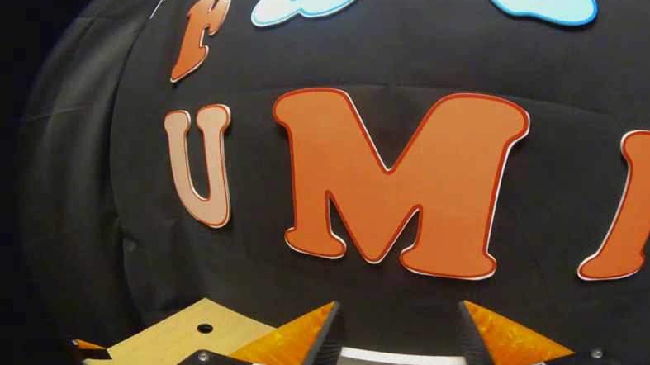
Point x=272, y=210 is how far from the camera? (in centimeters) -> 44.0
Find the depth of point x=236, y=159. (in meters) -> 0.449
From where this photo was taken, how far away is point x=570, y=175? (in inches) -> 8.7
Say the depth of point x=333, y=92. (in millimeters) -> 336
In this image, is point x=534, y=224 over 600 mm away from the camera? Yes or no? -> No.
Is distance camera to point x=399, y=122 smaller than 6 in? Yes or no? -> No.
